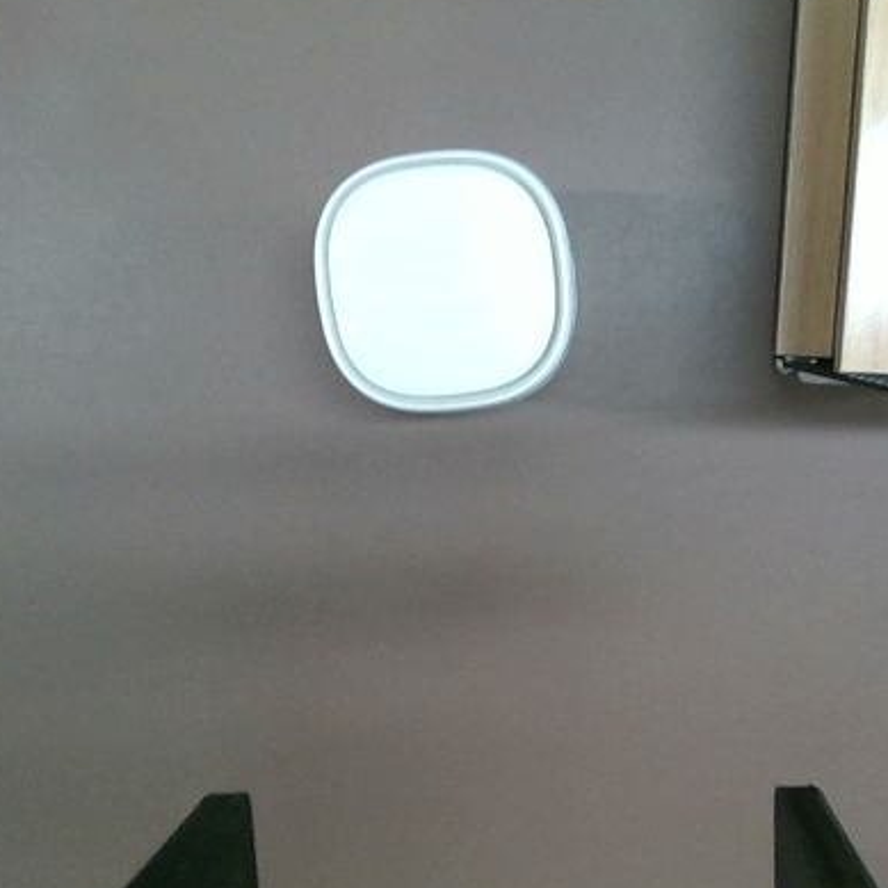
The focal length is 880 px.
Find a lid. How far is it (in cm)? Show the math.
Location: (444, 265)
Opposite edges: (317, 294), (572, 268)
Span in pixels = √((572 - 317)² + (294 - 268)²) = 256 px
Actual span ≈ 13.1 cm
Distance from the camera = focal length × actual span / span in pixels = 880 × 13.1 / 256 = 45.0 cm
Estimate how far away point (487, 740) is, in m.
0.635
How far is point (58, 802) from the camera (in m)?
0.646
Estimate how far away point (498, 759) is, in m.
0.637
